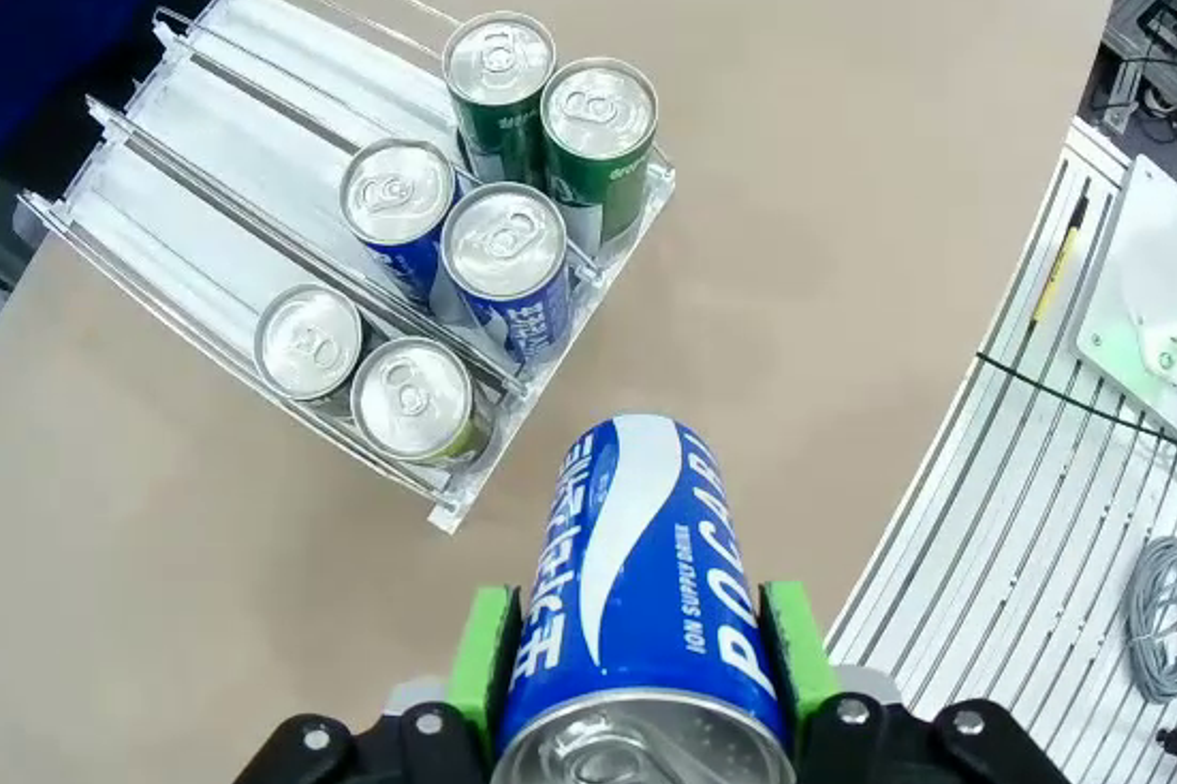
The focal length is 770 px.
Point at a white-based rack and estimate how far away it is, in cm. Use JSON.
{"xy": [193, 144], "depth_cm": 44.7}
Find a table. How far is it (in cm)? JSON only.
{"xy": [855, 184], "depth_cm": 48.2}
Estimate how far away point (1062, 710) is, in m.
0.564
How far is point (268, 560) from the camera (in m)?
0.412
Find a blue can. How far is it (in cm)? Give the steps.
Pixel: (641, 547)
Edge pixels: (517, 654), (759, 633)
Size in the image = sqrt((759 - 517)^2 + (654 - 633)^2) = 243 px
Real size: about 4.1 cm
Depth = focal length * real size / size in the image = 770 * 4.1 / 243 = 13.0 cm
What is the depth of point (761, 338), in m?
0.459
